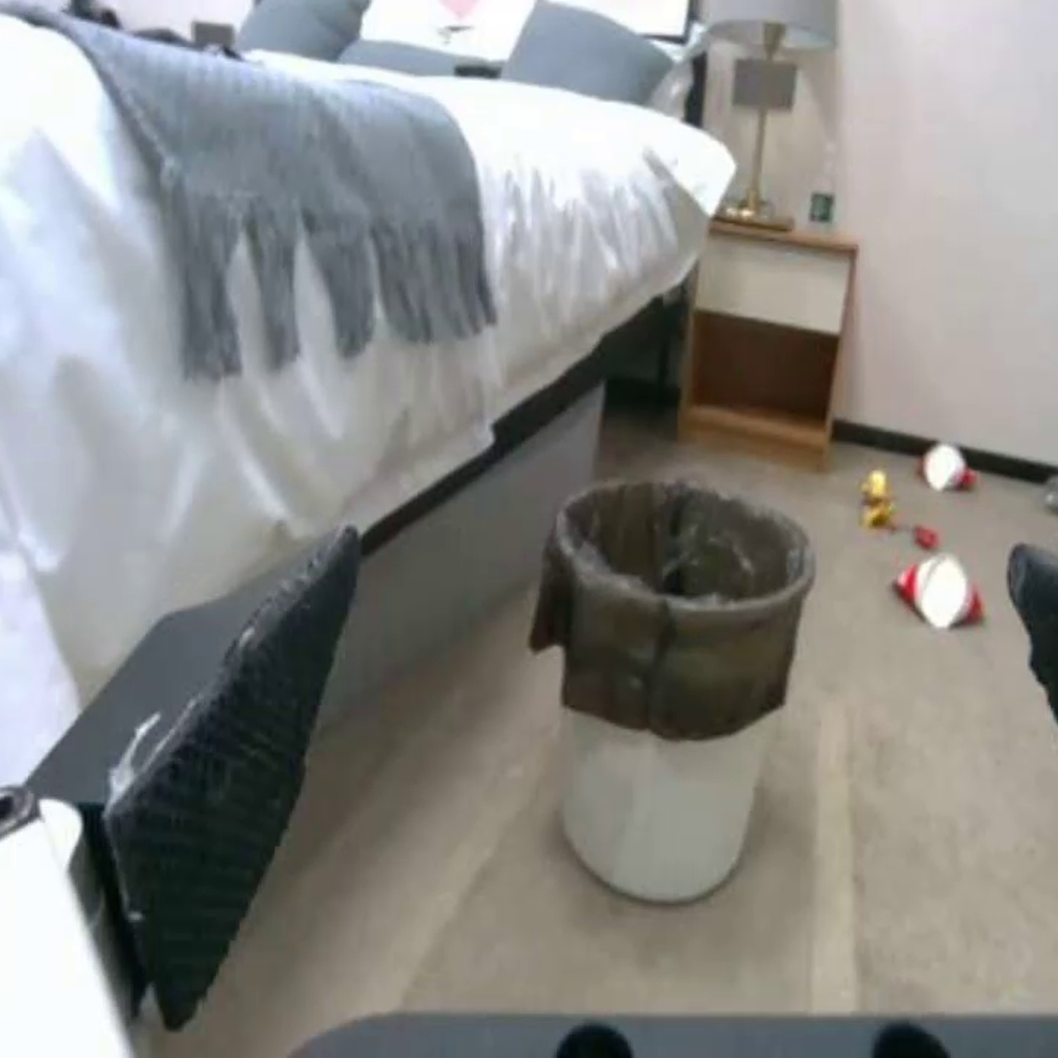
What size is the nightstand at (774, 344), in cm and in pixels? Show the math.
True size ≈ 39.7 cm
Opposite edges: (690, 333), (840, 353)
Apparent size = √((840 - 690)² + (353 - 333)²) = 151 px
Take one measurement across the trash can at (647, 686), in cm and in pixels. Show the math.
True size ≈ 19.0 cm
Opposite edges: (564, 666), (773, 717)
Apparent size = √((773 - 564)² + (717 - 666)²) = 215 px
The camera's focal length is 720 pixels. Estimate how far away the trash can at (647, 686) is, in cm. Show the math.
Depth = focal length × true size / apparent size = 720 × 19.0 / 215 = 63.6 cm
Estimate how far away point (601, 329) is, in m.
1.260
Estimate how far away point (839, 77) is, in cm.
181.3
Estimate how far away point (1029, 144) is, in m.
1.725
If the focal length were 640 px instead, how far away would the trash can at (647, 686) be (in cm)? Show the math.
Depth = focal length × true size / apparent size = 640 × 19.0 / 215 = 56.6 cm
